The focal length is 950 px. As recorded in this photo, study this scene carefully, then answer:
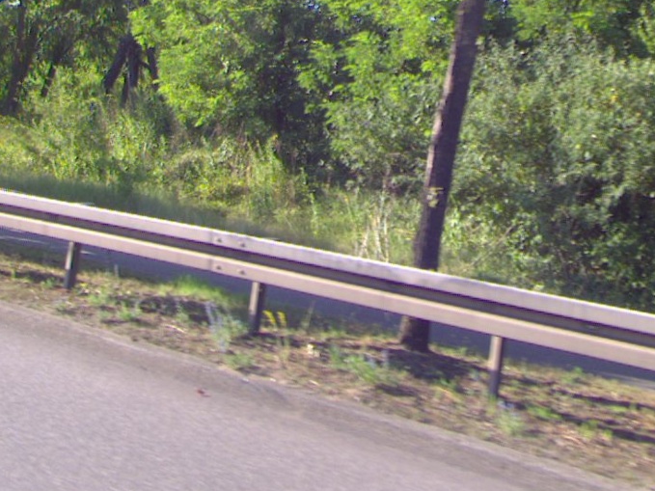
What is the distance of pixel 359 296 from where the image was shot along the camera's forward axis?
6.34m

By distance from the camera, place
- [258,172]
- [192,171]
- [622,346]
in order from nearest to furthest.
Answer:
1. [622,346]
2. [258,172]
3. [192,171]

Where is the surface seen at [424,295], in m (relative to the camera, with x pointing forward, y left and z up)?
(6.19, -0.63, -0.31)

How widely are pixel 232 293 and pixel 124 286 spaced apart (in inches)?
41.2

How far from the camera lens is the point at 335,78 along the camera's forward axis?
17.3 m

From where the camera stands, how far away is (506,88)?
41.6 feet

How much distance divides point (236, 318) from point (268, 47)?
1157 centimetres

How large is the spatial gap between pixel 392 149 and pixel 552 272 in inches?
198

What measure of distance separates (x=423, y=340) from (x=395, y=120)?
766 cm

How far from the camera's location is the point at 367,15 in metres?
15.7

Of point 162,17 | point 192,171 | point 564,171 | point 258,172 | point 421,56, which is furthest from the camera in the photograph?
point 162,17

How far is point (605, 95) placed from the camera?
11.3 meters

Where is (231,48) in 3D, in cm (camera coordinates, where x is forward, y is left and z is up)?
(1872, 190, 376)

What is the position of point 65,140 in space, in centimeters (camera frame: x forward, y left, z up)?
(2022, 556, 217)

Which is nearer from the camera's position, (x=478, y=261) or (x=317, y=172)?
(x=478, y=261)

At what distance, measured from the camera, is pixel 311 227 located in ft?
52.0

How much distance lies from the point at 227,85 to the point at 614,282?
9.97 meters

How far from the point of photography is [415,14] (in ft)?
46.8

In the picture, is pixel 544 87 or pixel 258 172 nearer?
pixel 544 87

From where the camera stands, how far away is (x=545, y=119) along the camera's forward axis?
1290cm

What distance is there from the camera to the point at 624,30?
1504 centimetres

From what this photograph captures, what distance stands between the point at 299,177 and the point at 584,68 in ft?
22.6

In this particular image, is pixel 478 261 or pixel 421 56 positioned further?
pixel 421 56
